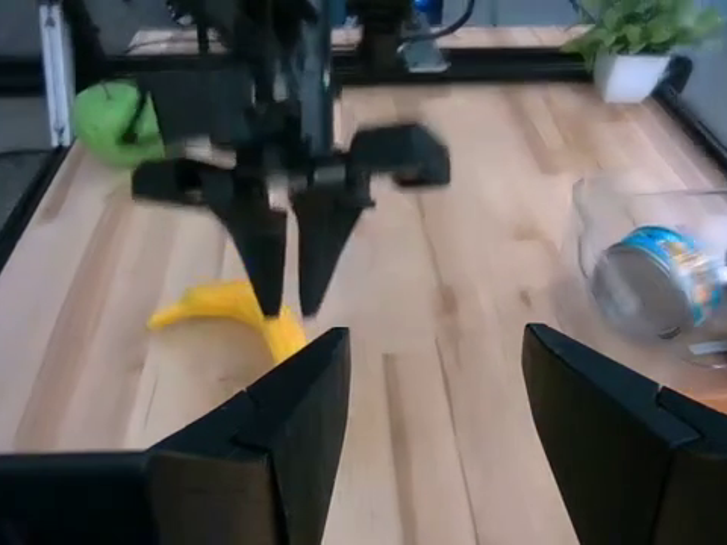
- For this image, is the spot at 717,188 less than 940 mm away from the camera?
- yep
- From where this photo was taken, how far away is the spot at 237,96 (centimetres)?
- 21.7 cm
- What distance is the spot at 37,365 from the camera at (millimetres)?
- 380 mm
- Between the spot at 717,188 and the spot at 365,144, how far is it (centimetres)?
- 46.6 cm
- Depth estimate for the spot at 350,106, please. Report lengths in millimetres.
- 618 mm
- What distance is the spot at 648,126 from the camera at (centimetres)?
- 58.7 cm
